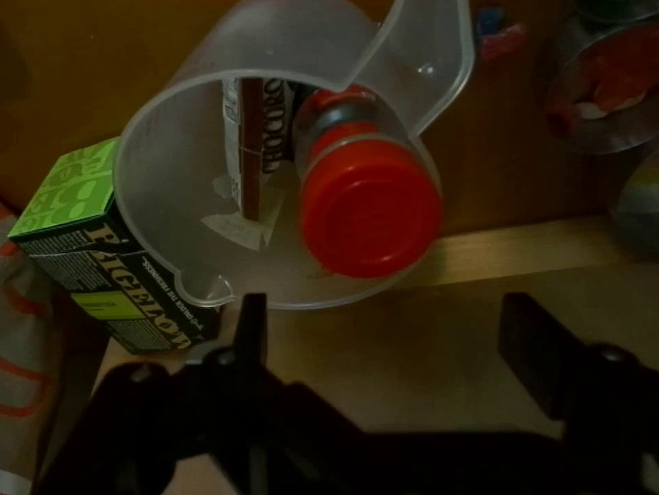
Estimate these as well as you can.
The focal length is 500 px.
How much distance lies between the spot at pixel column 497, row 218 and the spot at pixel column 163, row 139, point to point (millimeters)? About 236 mm
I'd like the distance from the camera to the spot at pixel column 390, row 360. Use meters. About 0.320 m
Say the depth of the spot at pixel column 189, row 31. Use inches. About 10.8 in
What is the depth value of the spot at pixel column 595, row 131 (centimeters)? About 29.5 cm
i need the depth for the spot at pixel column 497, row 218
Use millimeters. About 361 mm
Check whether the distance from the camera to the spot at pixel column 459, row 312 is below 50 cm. Yes
